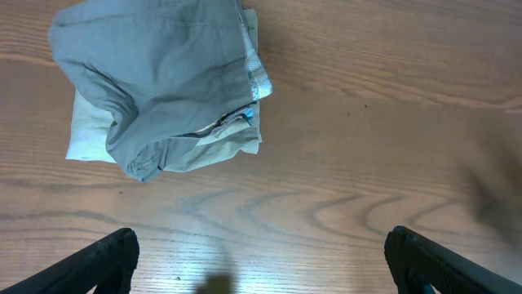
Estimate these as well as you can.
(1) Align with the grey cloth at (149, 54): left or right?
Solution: Left.
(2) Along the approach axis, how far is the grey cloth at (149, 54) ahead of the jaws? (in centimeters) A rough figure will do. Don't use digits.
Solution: Thirty-three centimetres.
